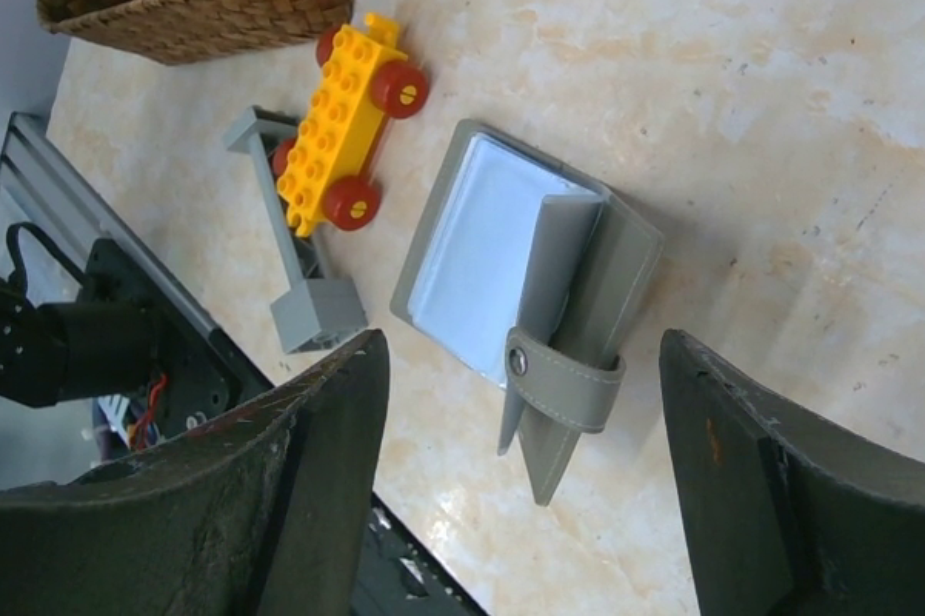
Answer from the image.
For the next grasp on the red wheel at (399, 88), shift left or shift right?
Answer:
Easy: left.
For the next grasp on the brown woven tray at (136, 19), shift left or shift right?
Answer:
Easy: left.
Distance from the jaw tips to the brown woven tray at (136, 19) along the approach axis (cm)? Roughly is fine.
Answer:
25 cm ahead.
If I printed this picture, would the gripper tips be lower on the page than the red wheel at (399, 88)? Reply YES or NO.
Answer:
YES.
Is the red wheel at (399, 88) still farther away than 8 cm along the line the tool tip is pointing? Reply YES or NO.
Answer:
YES
